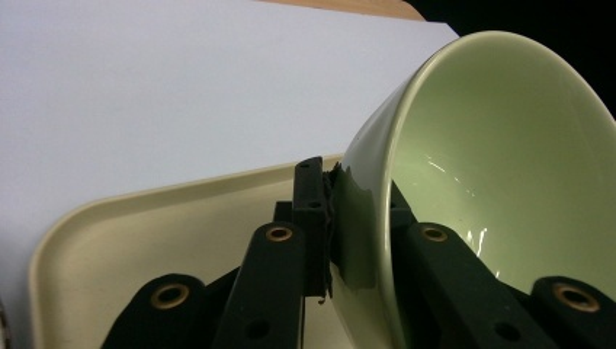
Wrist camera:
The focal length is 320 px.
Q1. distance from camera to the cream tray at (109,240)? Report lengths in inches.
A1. 6.6 inches

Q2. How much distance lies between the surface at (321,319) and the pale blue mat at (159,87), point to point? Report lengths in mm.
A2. 203 millimetres

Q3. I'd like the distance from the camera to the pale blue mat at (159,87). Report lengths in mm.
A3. 241 millimetres

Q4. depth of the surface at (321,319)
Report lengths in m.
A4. 0.187 metres

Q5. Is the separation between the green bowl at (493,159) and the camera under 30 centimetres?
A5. Yep

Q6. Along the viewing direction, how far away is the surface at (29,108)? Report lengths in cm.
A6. 19.5 centimetres

